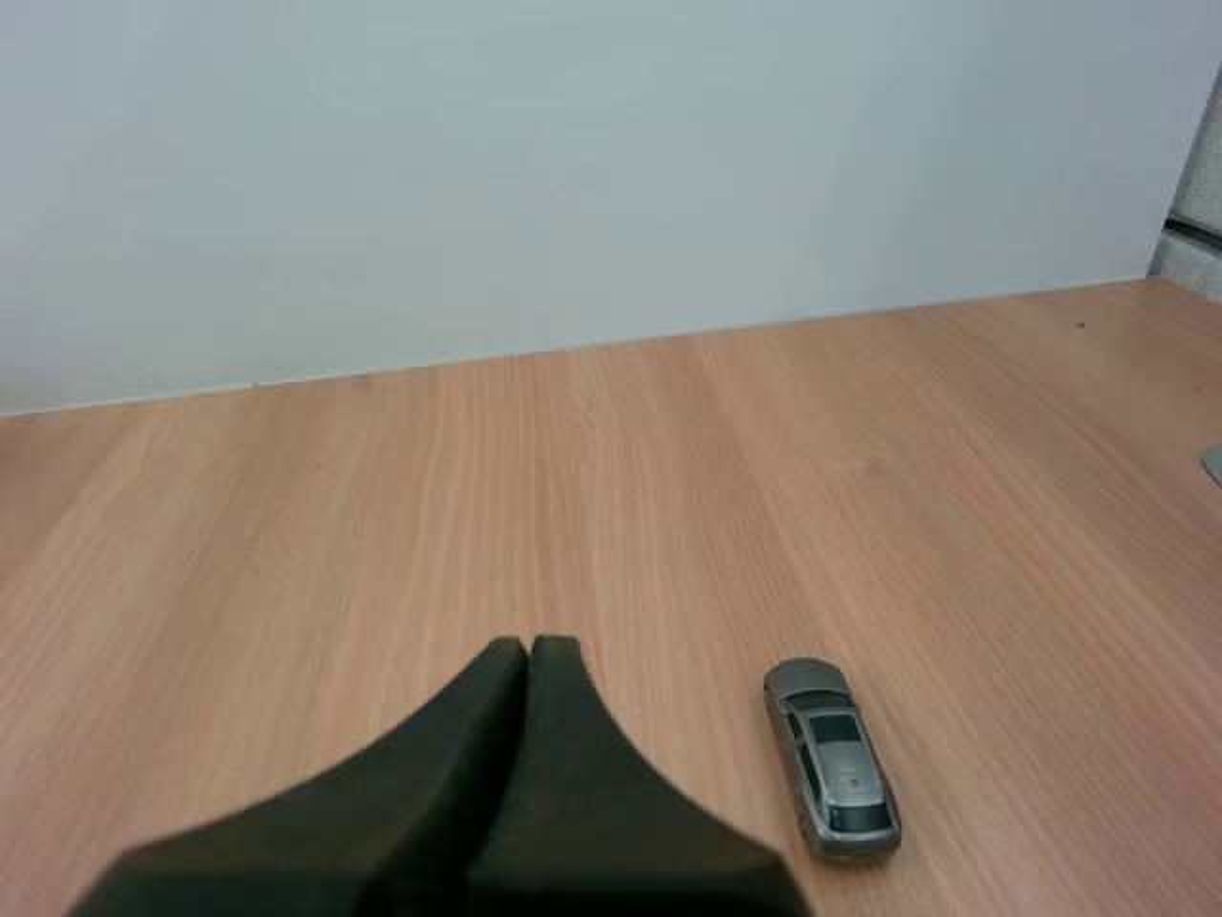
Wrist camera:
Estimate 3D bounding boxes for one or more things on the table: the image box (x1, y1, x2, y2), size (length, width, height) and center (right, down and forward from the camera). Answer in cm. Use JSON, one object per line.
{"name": "gray toy car", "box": [764, 659, 901, 862], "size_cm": [6.4, 2.7, 2.2], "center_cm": [6.6, 9.2, 22.7]}

